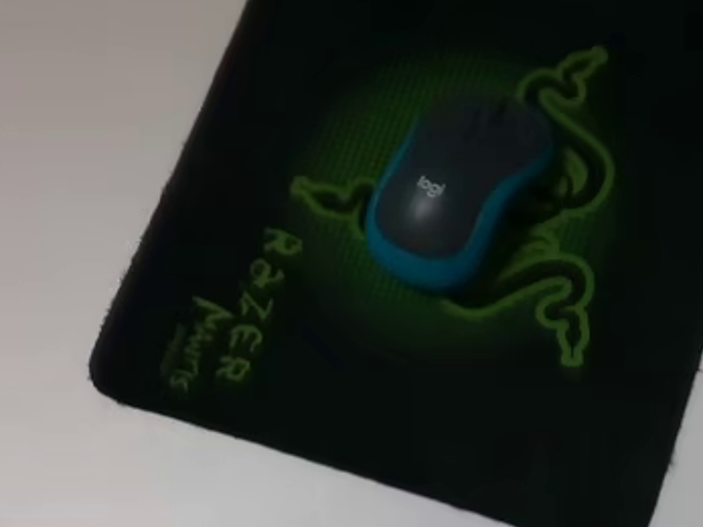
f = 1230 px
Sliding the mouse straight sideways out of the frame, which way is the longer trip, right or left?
Left.
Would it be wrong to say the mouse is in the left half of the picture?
Yes.
